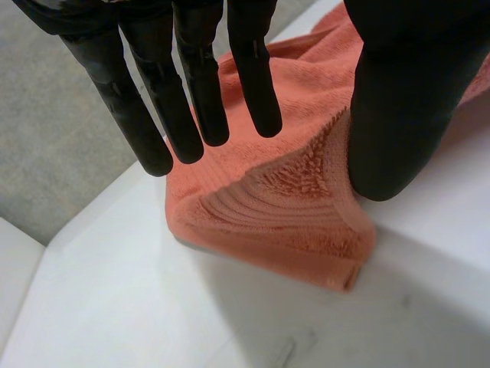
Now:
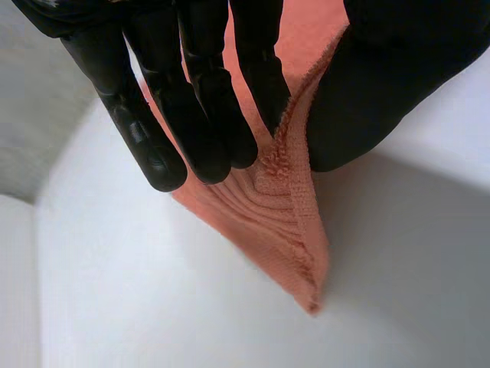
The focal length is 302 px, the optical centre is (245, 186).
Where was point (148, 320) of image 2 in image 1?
out of view
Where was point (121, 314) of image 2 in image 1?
out of view
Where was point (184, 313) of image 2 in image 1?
out of view
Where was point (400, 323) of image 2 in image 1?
out of view
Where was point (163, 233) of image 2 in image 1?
[168, 328]
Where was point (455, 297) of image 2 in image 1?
out of view
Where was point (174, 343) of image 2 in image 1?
out of view
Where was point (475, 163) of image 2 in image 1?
out of view
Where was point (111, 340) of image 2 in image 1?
out of view
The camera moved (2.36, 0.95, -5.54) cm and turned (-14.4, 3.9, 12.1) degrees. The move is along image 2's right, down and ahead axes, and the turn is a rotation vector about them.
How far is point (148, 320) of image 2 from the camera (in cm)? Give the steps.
In image 1: out of view, so can't triangulate
Estimated depth ≈ 22.2 cm
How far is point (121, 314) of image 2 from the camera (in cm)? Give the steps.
In image 1: out of view, so can't triangulate
Estimated depth ≈ 24.7 cm
